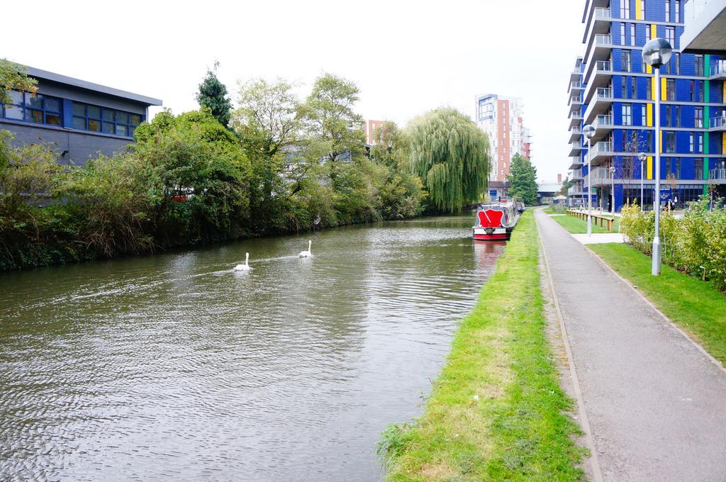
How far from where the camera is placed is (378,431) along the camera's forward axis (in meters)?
5.79

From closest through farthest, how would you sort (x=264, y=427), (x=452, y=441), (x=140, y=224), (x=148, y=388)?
1. (x=452, y=441)
2. (x=264, y=427)
3. (x=148, y=388)
4. (x=140, y=224)

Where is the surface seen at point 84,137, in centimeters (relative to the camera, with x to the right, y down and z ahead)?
(-1464, -543, 3088)

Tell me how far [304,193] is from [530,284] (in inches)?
1122

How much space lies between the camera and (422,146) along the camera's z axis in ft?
193

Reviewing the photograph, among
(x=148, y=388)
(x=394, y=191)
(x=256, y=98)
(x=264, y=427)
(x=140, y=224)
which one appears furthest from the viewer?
(x=394, y=191)

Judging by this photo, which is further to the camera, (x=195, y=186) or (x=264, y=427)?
(x=195, y=186)

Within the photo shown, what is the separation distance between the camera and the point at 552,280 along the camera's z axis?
556 inches

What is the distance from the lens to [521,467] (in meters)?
4.39

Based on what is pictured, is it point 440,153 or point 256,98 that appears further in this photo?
point 440,153

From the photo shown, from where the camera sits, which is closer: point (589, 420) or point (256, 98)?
point (589, 420)

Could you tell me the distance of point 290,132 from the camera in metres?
39.3

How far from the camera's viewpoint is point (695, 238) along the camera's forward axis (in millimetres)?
12172

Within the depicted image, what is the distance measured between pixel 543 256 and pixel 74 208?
17130 millimetres

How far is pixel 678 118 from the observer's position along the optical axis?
193 ft

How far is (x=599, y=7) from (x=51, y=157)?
2260 inches

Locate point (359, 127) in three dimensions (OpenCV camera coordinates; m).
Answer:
(-0.34, -9.83, 50.72)

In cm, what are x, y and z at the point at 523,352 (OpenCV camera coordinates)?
(205, 142, 749)

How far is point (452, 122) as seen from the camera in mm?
58969

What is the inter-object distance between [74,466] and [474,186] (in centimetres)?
5650

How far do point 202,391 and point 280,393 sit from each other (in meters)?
1.00

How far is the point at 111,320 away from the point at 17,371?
3.33 m

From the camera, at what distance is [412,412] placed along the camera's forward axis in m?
6.22
